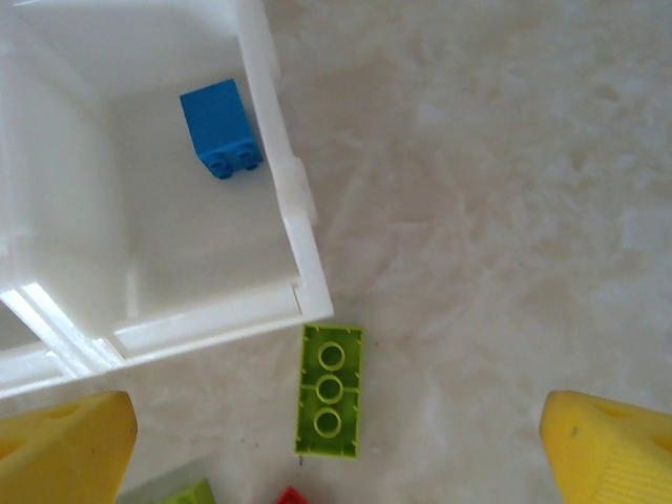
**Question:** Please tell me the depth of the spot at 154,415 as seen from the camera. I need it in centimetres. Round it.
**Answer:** Roughly 23 centimetres.

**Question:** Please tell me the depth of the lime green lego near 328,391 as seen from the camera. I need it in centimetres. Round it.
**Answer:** Roughly 21 centimetres.

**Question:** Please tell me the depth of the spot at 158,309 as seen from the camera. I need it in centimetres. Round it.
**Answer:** Roughly 24 centimetres.

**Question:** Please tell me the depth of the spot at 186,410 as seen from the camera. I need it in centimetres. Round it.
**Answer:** Roughly 23 centimetres.

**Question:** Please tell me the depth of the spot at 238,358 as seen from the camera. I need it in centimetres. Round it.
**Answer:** Roughly 23 centimetres.

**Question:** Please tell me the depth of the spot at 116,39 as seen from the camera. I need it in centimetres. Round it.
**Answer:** Roughly 22 centimetres.

